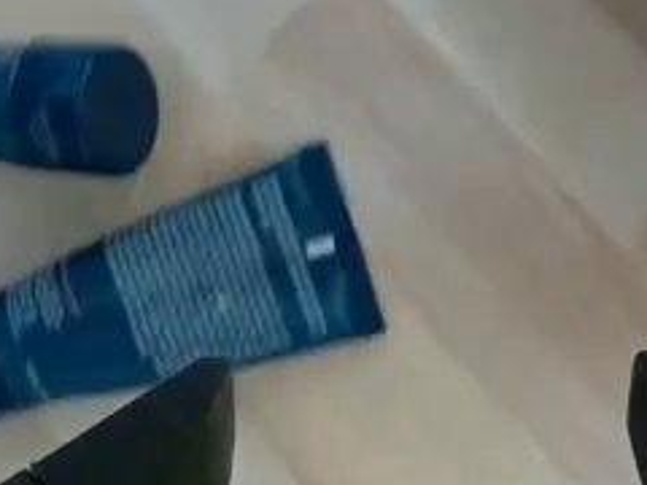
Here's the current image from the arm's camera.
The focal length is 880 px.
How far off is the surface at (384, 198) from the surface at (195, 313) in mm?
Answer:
Between the surface at (195, 313) and the surface at (384, 198), the distance is 50 mm.
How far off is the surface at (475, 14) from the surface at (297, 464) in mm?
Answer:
Between the surface at (297, 464) and the surface at (475, 14), the distance is 112 mm.
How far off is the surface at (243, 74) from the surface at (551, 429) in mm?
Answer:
Between the surface at (551, 429) and the surface at (243, 74), the distance is 108 mm.
